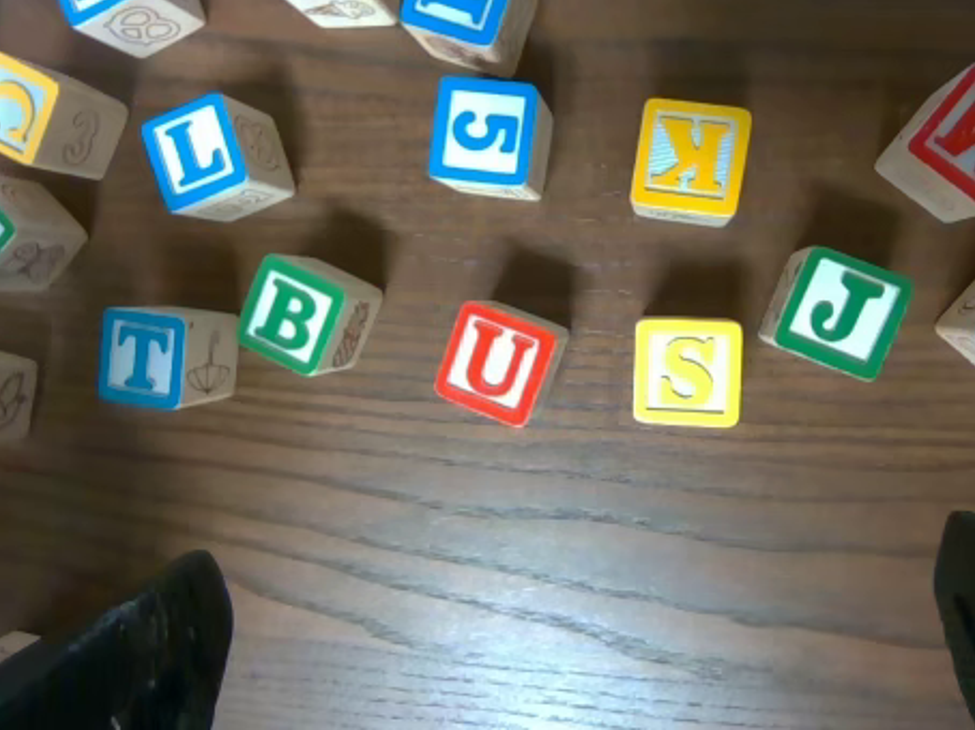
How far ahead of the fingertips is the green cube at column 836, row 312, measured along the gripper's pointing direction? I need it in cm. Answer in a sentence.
The forward offset of the green cube at column 836, row 312 from the gripper's fingertips along the tool axis is 10.6 centimetres.
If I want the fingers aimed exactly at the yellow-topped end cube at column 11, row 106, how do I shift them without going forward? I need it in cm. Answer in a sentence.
You point straight at the yellow-topped end cube at column 11, row 106 after moving 18.1 centimetres left and 4.7 centimetres up.
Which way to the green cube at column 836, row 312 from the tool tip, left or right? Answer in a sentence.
Measured against the claw, the green cube at column 836, row 312 lies right.
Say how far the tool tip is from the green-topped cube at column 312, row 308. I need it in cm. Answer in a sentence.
The separation between the fingertips and the green-topped cube at column 312, row 308 measures 14.8 centimetres.
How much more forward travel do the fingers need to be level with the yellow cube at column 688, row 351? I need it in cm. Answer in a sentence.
For the fingertips to be even with the yellow cube at column 688, row 351, the arm must advance 10.7 centimetres.
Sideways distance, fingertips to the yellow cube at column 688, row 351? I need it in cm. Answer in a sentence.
Lining my fingers up with the yellow cube at column 688, row 351 takes a sideways move of 3.6 centimetres right.
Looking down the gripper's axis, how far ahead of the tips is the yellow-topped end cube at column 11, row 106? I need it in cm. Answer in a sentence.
Moving straight along its axis, the tool tip reaches the level of the yellow-topped end cube at column 11, row 106 after 16.4 centimetres.
